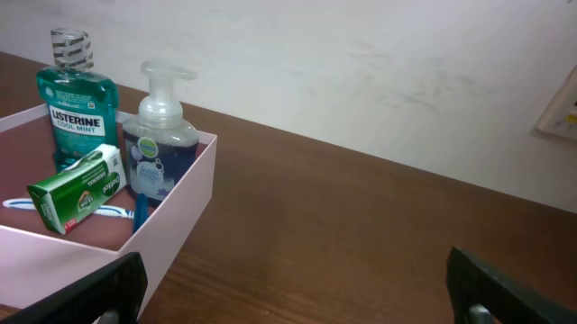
Pointing the fingers straight at the teal mouthwash bottle at (78, 93) calls for a shift of 21.6 centimeters to the left and 1.1 centimeters up.
In the gripper's forward direction, the gap from the tips to the teal mouthwash bottle at (78, 93) measures 22.8 centimeters.
Depth-wise, along the approach, the green toothpaste tube at (73, 193) lies in front of the fingers by 16.9 centimeters.
